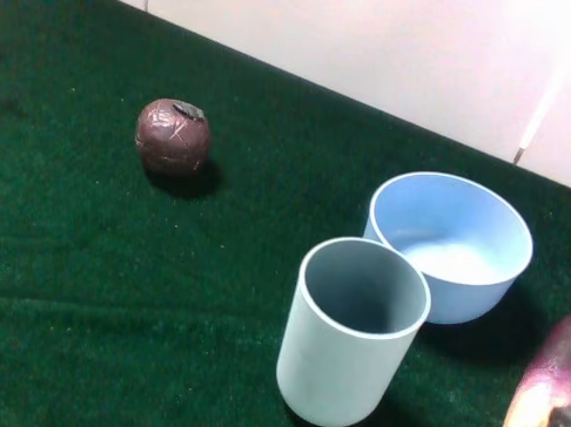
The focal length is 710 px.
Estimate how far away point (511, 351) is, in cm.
49.0
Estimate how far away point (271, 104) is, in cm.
66.4
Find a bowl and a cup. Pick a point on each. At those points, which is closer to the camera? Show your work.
Bowl: pixel (458, 231), depth ≈ 54.4 cm
Cup: pixel (361, 299), depth ≈ 43.0 cm
Comparison: 43.0 < 54.4
Closer: cup
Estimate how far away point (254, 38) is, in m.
0.71
